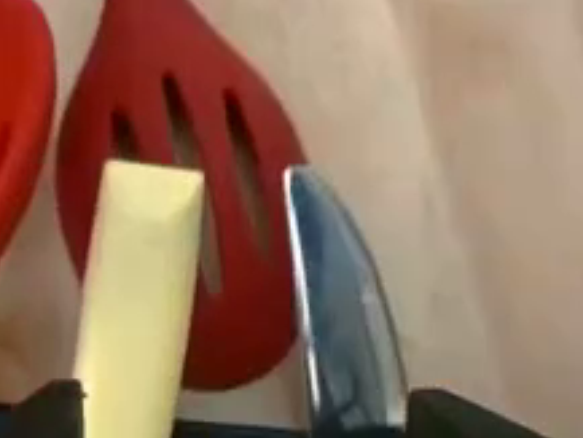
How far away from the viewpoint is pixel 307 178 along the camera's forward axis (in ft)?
0.580

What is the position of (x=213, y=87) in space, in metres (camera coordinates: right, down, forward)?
(-0.018, -0.029, 0.196)

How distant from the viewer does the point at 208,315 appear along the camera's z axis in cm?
17.8

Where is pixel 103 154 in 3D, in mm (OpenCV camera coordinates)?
(-41, -14, 184)

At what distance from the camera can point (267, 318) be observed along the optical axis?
0.183 m

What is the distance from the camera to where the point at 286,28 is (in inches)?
8.41

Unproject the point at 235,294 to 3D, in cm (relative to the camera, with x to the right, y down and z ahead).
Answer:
(-1.2, 1.6, 18.1)

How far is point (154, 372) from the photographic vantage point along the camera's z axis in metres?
0.147

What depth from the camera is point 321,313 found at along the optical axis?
0.168 metres

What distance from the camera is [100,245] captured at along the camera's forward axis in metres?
0.150

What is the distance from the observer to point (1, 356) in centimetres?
17.8

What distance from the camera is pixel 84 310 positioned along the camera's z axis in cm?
14.8
